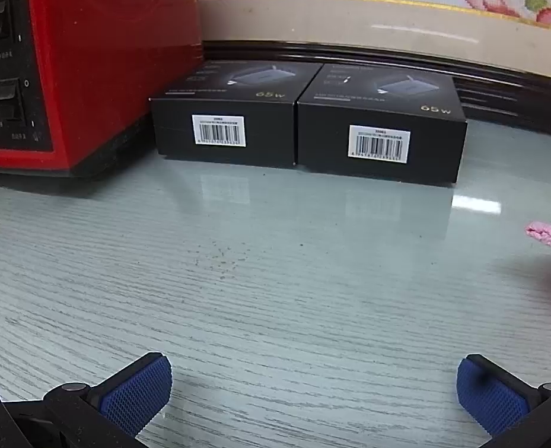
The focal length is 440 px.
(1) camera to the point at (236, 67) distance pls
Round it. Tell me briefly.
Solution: The range from the camera to the point at (236, 67) is 32 centimeters.
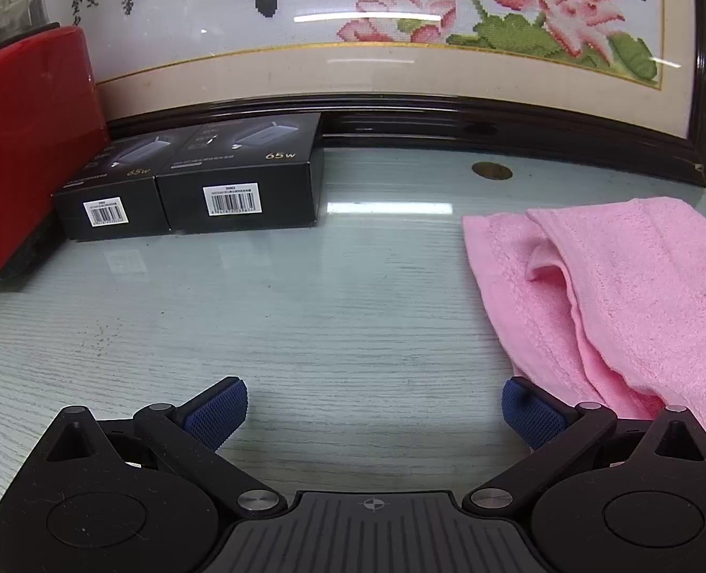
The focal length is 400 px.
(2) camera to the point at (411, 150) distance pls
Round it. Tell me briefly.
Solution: The range from the camera to the point at (411, 150) is 32 centimeters.
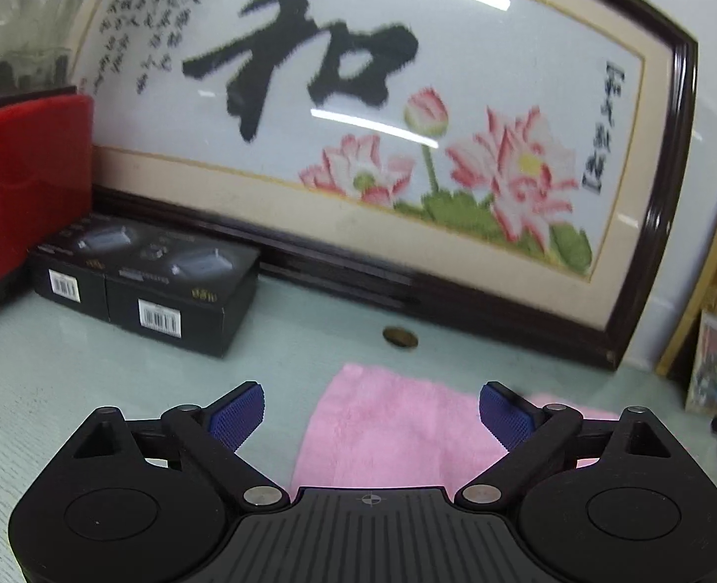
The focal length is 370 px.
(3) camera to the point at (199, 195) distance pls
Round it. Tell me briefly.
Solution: The range from the camera to the point at (199, 195) is 34 centimeters.
